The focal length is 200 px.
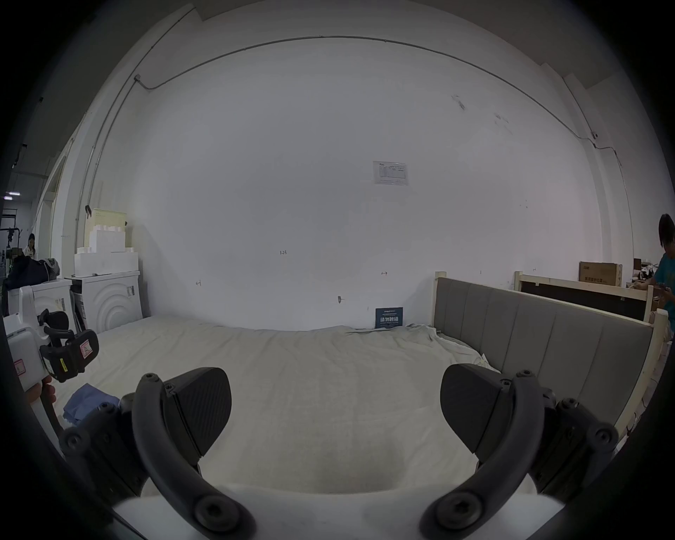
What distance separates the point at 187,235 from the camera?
1.164 meters

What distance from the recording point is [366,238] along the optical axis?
1184 mm

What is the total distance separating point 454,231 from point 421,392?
1.072 meters

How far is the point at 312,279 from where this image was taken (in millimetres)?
1192

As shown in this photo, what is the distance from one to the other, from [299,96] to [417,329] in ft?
5.916

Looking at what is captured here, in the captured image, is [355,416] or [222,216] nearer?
[355,416]

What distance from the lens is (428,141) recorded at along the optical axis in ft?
3.754

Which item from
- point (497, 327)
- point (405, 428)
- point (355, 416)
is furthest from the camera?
point (497, 327)

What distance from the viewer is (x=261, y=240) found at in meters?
1.174

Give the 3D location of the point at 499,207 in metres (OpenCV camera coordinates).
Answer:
(1.255, -0.491, 1.176)

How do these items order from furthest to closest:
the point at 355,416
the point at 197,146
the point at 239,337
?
the point at 197,146, the point at 239,337, the point at 355,416

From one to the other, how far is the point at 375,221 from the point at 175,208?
1.481m

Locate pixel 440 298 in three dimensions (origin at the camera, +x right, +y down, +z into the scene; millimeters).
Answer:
(581, 159, 1034)

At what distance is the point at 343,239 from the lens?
3.878 ft

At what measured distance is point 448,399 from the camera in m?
0.076

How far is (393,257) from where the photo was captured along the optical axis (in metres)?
1.192

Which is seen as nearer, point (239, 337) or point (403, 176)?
point (239, 337)

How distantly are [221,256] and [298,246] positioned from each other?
1.751 feet

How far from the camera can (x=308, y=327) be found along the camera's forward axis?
120.3 centimetres

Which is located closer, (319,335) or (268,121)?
(319,335)

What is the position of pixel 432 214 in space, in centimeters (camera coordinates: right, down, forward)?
(61.5, -36.3, 118.0)

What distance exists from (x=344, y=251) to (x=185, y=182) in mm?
1329

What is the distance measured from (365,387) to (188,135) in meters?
2.083
